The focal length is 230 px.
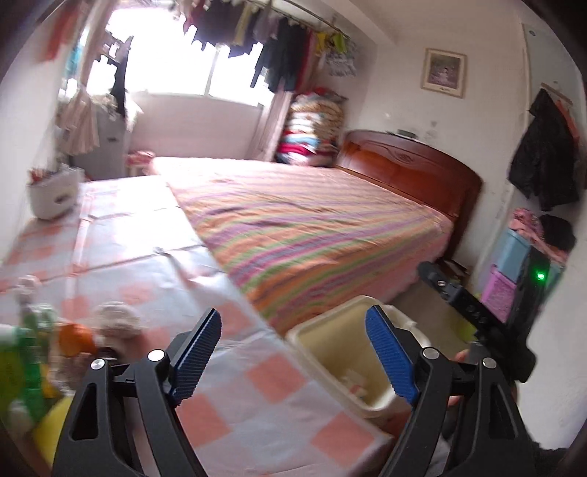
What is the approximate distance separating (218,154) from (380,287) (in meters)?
2.588

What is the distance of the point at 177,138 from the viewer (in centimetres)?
214.6

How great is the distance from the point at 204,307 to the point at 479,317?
0.341m

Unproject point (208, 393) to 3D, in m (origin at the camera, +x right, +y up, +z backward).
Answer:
(-0.093, -0.157, -0.197)

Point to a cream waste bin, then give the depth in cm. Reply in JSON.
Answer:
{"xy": [325, 343], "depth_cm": 35.1}

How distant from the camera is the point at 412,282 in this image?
1.249 metres

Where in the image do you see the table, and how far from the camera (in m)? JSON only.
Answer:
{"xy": [256, 389], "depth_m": 0.218}

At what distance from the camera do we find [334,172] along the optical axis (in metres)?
2.232

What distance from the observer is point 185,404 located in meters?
0.176

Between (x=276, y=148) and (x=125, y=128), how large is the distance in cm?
190.6

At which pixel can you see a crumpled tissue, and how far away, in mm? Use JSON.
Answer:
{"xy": [117, 319], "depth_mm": 188}

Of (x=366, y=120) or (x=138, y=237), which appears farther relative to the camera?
(x=366, y=120)

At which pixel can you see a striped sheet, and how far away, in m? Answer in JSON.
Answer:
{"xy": [312, 228], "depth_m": 0.649}

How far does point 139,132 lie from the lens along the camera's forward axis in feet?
5.904

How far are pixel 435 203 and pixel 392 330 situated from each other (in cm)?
217.3

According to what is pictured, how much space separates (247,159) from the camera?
113.32 inches

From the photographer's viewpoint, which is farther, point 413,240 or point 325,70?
point 325,70

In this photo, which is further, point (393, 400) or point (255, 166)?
point (255, 166)

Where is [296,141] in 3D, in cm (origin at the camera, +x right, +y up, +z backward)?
(3.4, 133.7, -256.5)

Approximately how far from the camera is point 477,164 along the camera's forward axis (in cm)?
146.1

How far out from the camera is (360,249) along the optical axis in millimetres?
625
